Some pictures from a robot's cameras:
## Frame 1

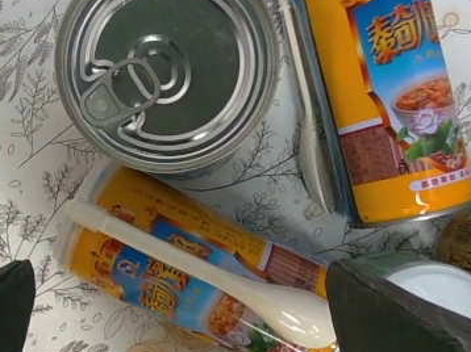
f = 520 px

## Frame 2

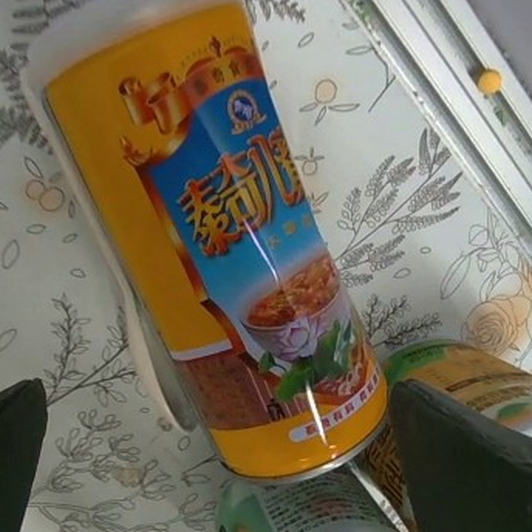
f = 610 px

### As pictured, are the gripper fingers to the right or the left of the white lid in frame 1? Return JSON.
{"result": "left"}

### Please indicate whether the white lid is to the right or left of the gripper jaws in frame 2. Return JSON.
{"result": "left"}

